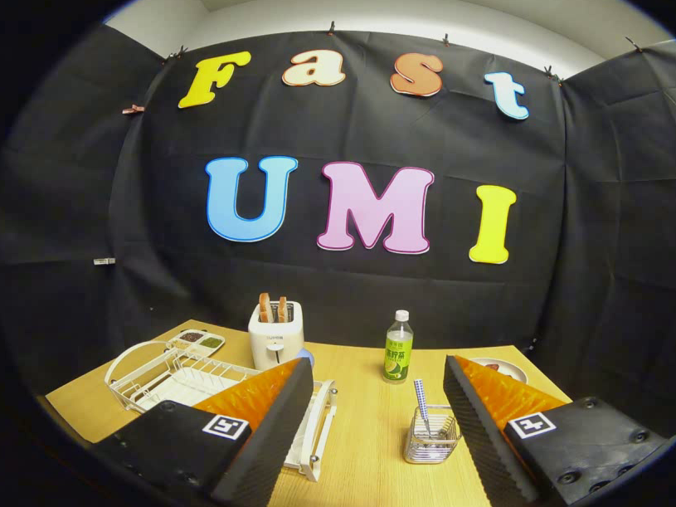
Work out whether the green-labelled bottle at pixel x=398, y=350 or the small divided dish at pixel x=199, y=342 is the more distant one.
The small divided dish

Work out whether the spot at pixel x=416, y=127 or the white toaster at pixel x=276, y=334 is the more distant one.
The spot at pixel x=416, y=127

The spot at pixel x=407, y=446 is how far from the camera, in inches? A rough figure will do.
13 in

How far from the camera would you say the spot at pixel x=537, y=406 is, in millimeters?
67 mm

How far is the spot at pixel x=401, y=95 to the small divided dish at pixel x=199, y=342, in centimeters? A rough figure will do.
108 cm

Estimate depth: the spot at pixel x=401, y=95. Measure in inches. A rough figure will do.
29 in

